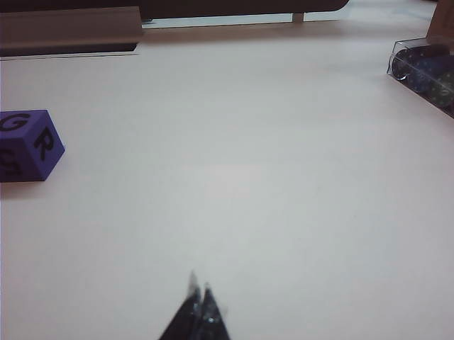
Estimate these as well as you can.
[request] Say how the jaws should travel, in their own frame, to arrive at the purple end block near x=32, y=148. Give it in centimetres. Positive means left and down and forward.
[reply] (+17.5, +5.6, +19.4)
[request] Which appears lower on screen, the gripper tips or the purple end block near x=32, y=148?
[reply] the gripper tips
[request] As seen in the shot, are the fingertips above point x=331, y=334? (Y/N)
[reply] Y
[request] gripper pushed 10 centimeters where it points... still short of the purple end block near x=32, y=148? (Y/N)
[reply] Y
